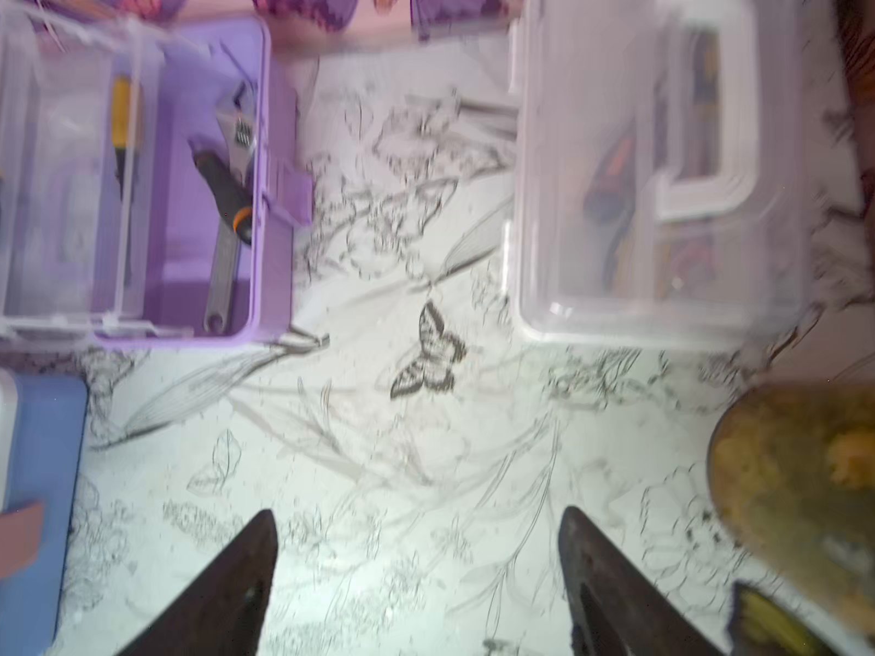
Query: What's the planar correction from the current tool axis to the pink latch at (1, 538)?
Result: 348 millimeters left / 200 millimeters down
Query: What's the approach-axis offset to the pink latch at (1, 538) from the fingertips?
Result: around 133 millimeters
